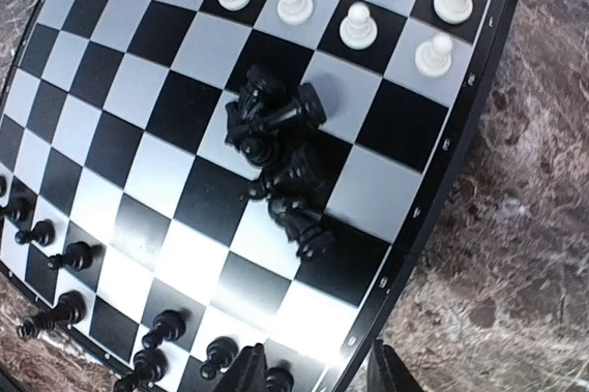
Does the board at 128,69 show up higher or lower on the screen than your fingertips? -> higher
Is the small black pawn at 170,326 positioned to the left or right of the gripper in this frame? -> left
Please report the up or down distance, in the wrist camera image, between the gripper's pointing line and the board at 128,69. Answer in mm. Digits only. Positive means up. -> 70
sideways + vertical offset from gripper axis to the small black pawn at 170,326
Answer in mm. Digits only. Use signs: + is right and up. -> [-71, -42]
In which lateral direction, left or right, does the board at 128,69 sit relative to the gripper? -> left
